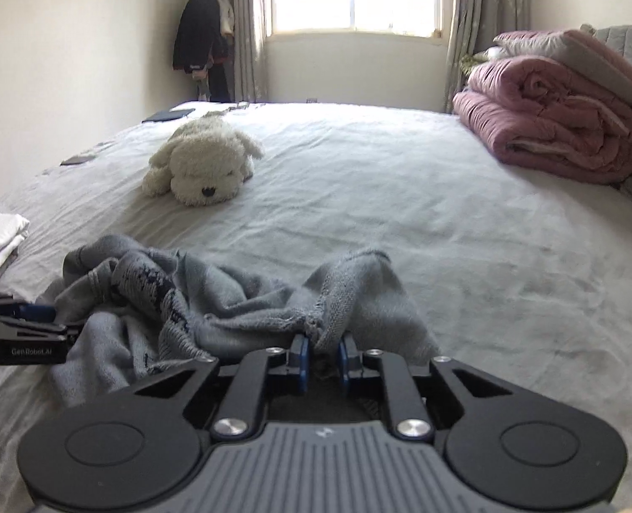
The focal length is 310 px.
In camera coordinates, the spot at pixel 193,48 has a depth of 190.7 cm.
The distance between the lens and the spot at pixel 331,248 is 36.3 cm.
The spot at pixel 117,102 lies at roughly 165.0 cm from the camera.
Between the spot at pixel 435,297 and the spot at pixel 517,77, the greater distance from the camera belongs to the spot at pixel 517,77.
